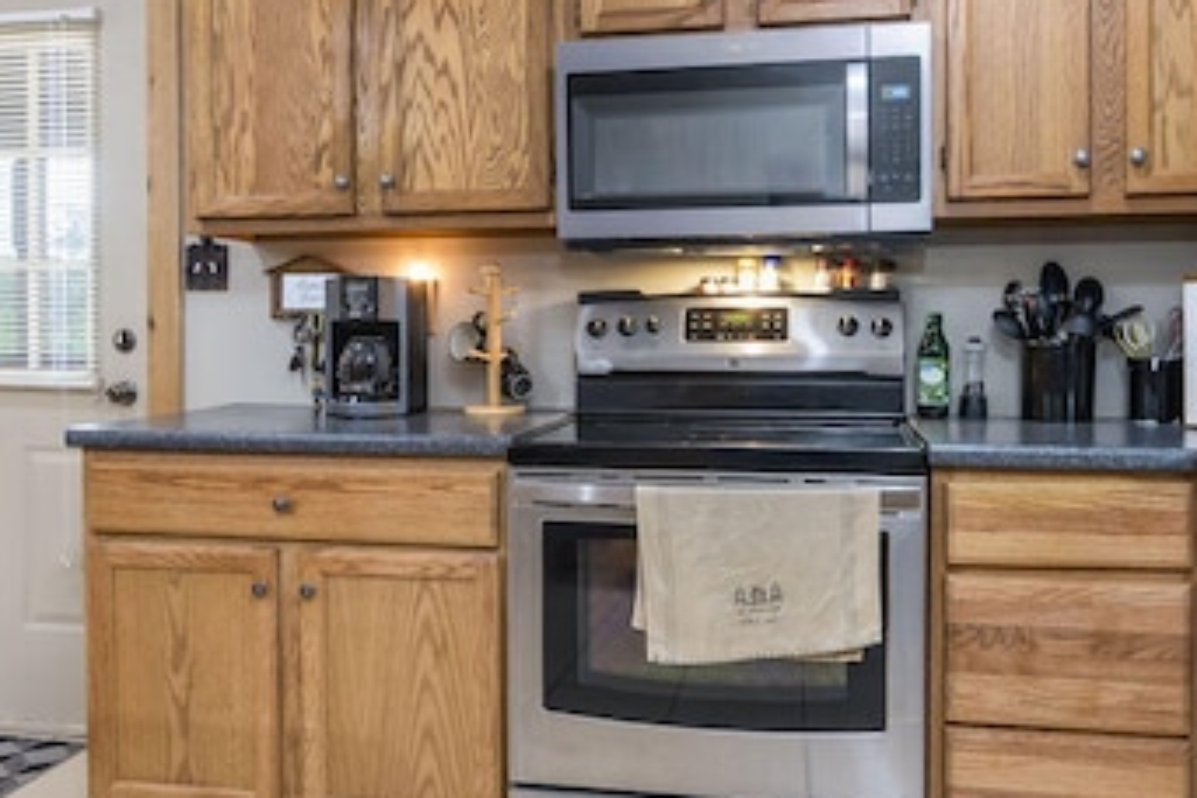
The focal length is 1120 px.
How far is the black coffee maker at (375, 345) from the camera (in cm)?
269.1
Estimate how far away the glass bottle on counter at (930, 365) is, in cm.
258.8
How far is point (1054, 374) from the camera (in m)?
2.490
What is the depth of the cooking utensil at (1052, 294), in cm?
253.7
